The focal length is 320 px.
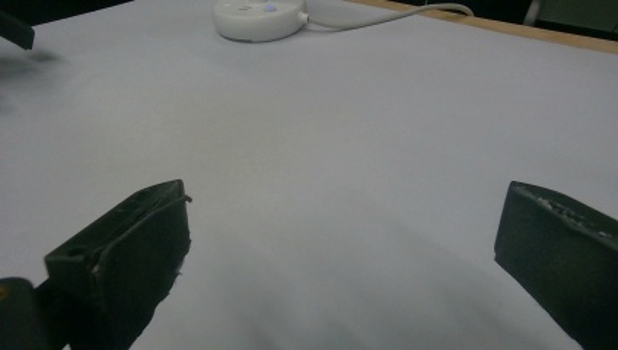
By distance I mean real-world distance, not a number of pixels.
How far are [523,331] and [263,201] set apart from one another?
0.474 feet

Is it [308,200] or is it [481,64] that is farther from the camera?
[481,64]

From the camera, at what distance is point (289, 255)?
6.60 inches

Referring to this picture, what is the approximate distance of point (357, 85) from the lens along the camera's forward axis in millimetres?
291

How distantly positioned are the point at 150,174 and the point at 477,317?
0.209 metres

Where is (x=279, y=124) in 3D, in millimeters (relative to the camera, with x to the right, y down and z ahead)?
(-23, -41, 252)

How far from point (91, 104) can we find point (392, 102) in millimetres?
271

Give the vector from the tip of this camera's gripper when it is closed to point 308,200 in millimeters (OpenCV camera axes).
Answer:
(-9, 7, 82)

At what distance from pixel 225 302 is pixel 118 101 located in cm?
23.2

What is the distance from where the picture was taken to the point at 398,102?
267mm

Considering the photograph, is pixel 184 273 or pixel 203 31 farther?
pixel 203 31

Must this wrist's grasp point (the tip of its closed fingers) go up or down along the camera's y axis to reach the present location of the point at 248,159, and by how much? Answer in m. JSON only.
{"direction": "up", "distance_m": 0.020}

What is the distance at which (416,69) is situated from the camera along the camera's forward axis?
1.013 ft

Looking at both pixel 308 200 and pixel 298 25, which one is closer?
pixel 308 200

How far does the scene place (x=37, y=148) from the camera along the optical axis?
24.4 centimetres

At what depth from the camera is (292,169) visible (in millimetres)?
215

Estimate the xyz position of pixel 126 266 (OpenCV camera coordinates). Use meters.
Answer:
(-0.035, 0.018, 0.061)

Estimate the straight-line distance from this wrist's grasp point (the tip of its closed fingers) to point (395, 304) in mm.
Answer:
70

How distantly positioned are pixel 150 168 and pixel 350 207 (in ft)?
0.464

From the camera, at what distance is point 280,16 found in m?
0.356

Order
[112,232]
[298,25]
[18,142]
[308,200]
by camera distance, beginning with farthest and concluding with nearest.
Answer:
[298,25], [18,142], [308,200], [112,232]

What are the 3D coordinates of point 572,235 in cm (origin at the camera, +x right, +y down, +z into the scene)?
(5.9, 1.3, 7.0)

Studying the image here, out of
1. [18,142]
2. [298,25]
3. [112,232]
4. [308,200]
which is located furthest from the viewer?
[298,25]

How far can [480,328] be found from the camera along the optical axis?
138 mm

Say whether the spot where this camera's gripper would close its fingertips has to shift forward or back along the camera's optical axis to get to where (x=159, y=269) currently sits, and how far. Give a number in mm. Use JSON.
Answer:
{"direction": "back", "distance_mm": 40}

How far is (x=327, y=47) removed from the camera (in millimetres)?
352

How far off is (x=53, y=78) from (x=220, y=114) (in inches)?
8.23
